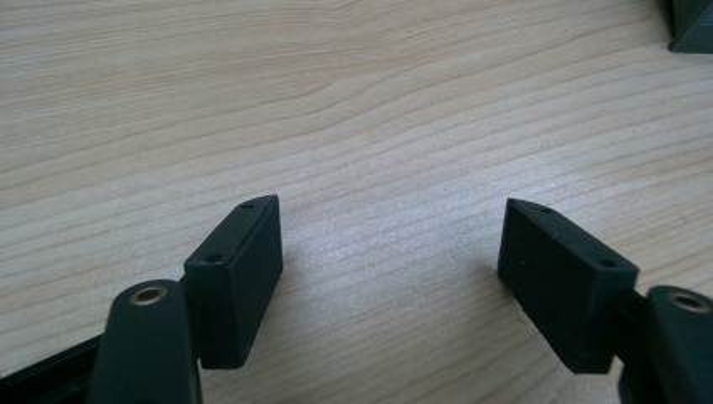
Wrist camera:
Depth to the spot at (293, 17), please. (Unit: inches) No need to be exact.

approximately 7 in

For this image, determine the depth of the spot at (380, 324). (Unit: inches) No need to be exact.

approximately 4 in

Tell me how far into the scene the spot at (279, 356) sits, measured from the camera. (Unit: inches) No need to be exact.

approximately 4 in

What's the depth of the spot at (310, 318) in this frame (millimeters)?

approximately 105 mm

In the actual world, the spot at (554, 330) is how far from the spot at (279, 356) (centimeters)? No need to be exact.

approximately 7 cm

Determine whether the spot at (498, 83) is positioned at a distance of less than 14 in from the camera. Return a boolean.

true

